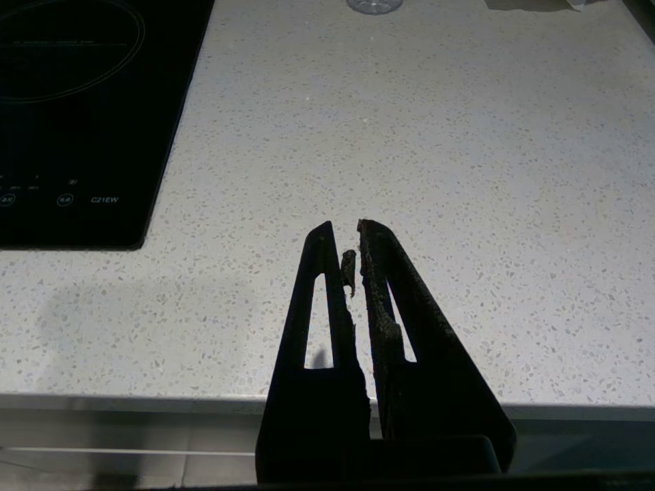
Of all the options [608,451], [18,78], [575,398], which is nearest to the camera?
[575,398]

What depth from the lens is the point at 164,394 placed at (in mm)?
251

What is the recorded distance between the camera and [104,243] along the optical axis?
0.306 metres

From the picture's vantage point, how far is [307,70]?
1.368 ft

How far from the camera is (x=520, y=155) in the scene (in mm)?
353

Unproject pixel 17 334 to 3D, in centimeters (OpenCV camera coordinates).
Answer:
(-19.6, 5.6, 27.2)

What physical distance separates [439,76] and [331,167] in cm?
15.3

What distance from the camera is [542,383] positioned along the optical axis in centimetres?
25.4

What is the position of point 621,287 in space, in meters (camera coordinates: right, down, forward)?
(0.192, 0.027, 0.287)

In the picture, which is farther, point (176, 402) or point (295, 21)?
point (295, 21)

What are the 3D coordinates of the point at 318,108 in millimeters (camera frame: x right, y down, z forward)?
(-8, -121, 387)

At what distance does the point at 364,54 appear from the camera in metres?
0.429

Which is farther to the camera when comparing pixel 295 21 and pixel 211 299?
pixel 295 21

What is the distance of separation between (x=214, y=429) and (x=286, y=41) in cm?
36.5

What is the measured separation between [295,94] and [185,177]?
13.0 centimetres

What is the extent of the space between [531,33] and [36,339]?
1.664 feet

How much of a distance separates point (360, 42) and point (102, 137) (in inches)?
10.29

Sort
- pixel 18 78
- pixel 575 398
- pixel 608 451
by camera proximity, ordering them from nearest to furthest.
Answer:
pixel 575 398
pixel 608 451
pixel 18 78

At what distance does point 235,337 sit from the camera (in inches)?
10.65

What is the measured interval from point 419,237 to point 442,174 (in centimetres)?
6.4

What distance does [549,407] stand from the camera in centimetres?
24.9

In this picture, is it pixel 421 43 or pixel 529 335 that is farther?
pixel 421 43

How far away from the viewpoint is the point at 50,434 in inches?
12.06
